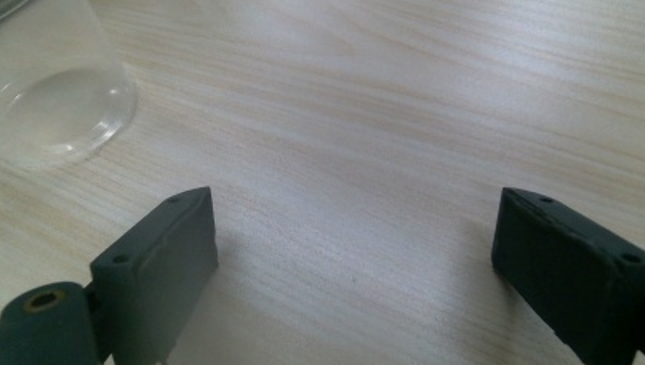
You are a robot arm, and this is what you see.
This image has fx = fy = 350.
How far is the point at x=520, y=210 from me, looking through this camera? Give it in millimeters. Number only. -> 80
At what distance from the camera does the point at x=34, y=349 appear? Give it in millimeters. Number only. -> 46
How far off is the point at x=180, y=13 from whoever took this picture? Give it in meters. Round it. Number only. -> 0.17
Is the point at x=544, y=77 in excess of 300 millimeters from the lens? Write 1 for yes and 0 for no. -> 0
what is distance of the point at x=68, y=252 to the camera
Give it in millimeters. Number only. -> 111
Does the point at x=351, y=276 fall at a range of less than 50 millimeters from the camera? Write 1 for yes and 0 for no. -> 0
